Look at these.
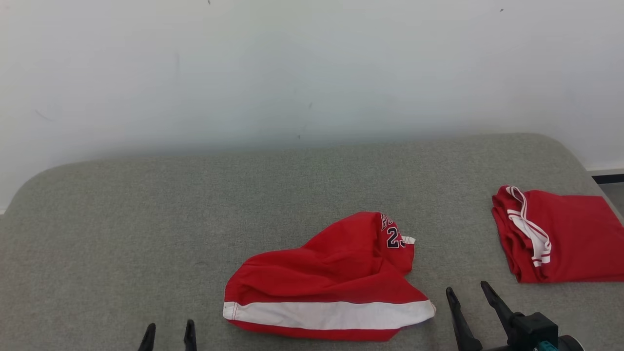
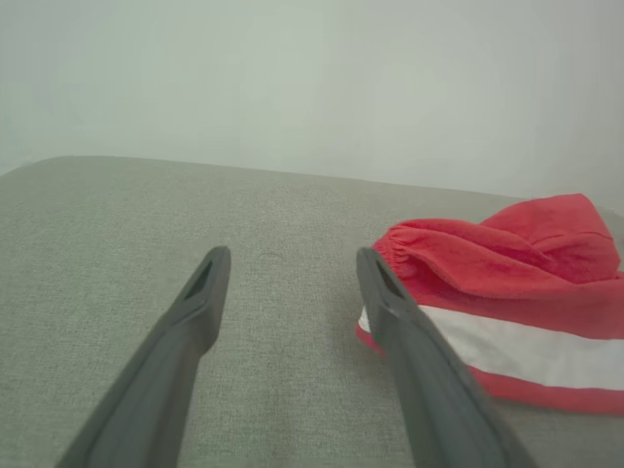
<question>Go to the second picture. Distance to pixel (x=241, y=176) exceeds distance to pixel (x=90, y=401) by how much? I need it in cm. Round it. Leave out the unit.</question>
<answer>28</answer>
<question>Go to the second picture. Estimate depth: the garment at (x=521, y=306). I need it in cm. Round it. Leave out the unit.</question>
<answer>22</answer>
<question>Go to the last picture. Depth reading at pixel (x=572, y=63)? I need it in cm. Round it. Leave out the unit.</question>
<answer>66</answer>
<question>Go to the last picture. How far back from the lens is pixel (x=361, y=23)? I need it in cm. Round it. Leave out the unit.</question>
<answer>58</answer>
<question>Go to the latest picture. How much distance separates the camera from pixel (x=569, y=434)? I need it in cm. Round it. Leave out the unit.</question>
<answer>21</answer>
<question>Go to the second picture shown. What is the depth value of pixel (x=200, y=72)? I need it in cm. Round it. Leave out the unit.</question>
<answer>57</answer>
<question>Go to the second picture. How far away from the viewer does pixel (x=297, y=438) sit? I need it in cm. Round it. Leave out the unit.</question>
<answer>17</answer>
